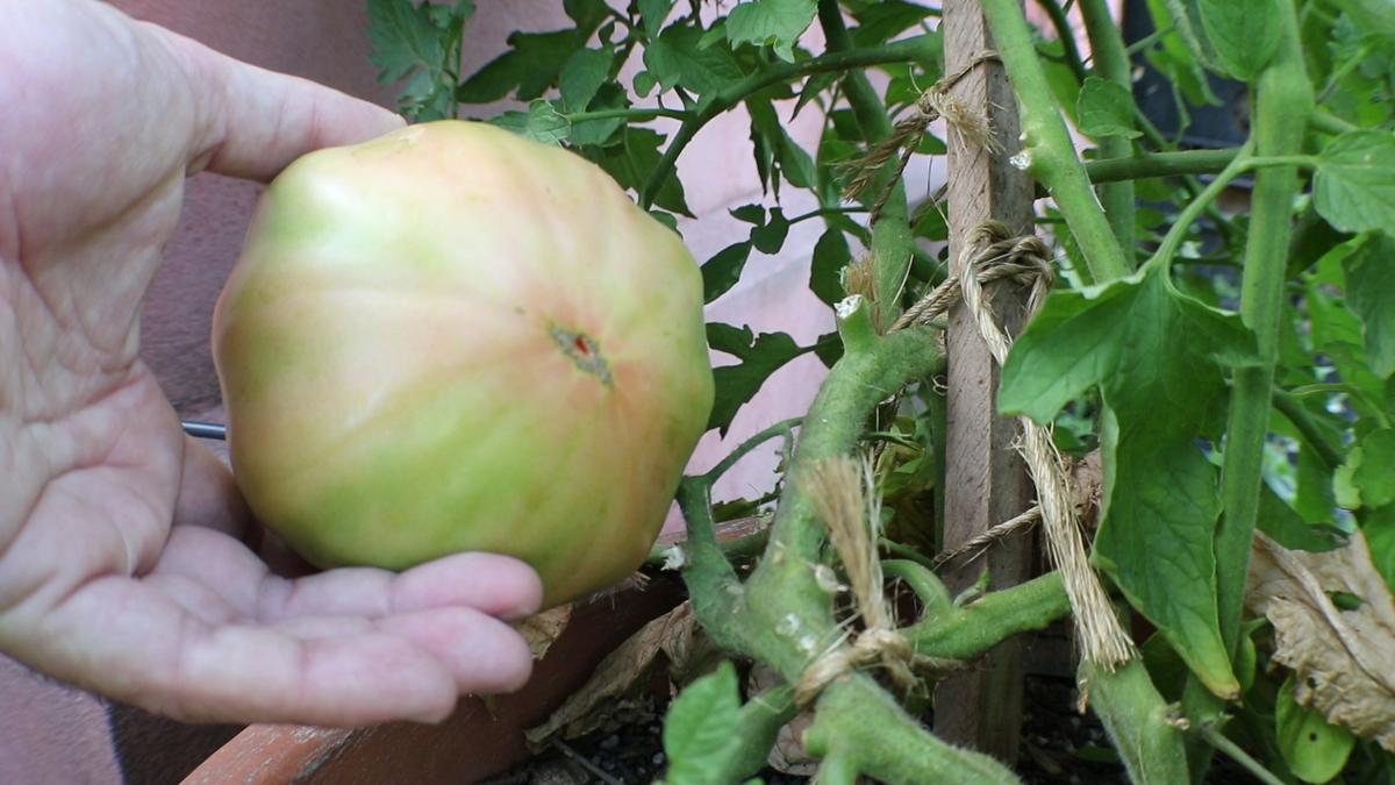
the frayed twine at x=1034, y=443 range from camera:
40.7 centimeters.
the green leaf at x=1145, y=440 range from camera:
36.5 centimeters.
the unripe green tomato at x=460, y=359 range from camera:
35.9 centimeters.
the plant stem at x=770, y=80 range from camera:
48.5 centimeters.
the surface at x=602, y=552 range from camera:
38.2 centimeters.
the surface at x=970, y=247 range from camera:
42.8 centimeters.
